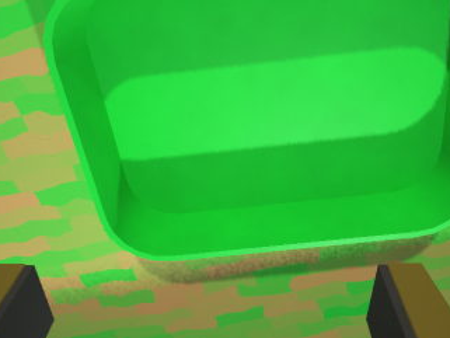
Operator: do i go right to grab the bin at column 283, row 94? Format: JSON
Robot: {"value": true}
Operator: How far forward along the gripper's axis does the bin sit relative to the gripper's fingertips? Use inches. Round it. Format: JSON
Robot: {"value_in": 10}
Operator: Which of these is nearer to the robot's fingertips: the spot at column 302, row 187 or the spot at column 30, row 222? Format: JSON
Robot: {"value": "spot at column 302, row 187"}
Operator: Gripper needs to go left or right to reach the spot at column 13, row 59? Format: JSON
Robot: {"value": "left"}
